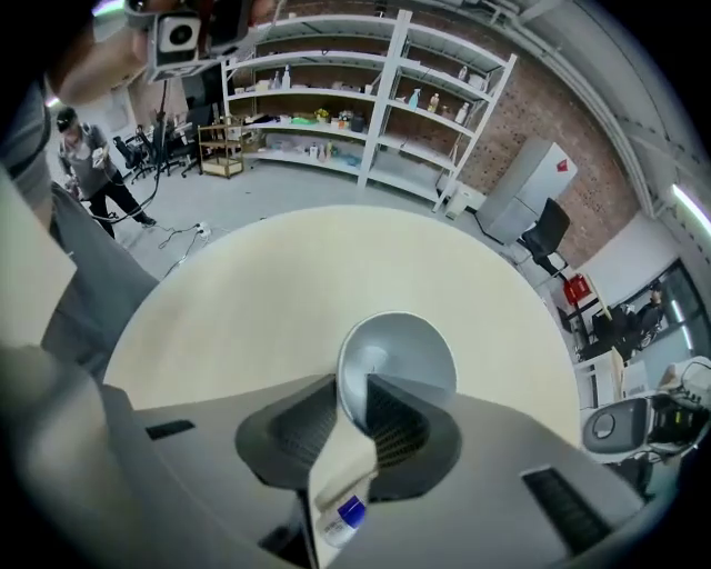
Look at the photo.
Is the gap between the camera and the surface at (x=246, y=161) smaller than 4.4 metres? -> Yes
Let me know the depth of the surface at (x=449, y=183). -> Roughly 1.67 metres
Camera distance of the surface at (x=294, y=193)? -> Roughly 1.74 metres
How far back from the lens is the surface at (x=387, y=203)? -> Roughly 1.92 metres
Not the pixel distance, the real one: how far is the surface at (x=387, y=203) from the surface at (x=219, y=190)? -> Roughly 2.12 metres
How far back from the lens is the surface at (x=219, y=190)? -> Roughly 1.63 metres
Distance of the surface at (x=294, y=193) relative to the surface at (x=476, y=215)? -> Roughly 2.88 metres
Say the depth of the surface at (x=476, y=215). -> Roughly 2.34 metres
